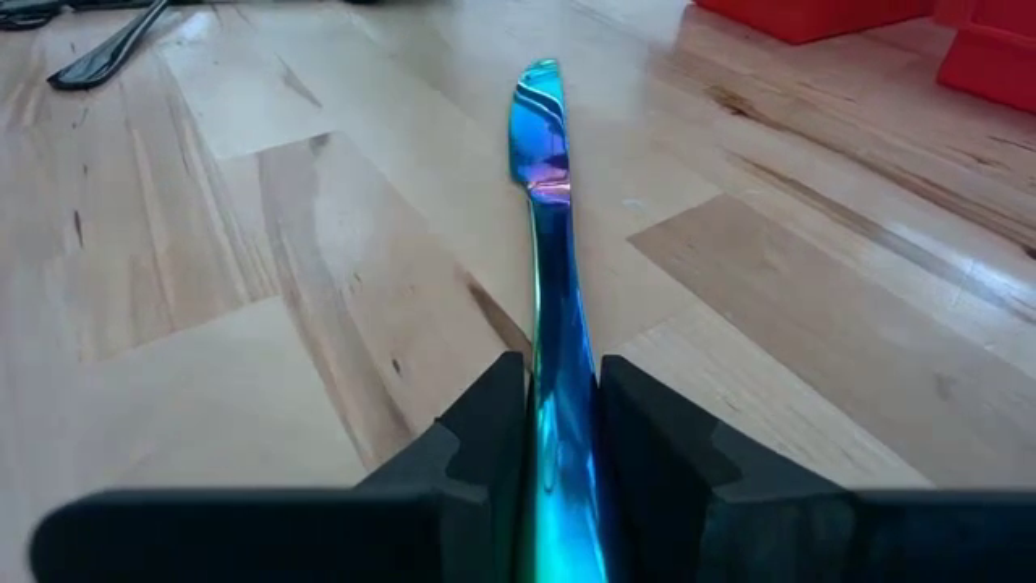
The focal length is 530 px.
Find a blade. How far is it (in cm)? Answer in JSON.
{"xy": [538, 131], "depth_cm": 18.1}
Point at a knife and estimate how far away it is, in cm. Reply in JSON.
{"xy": [570, 536], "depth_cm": 7.9}
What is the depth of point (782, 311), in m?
0.13
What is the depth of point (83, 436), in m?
0.10
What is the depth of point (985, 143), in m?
0.19
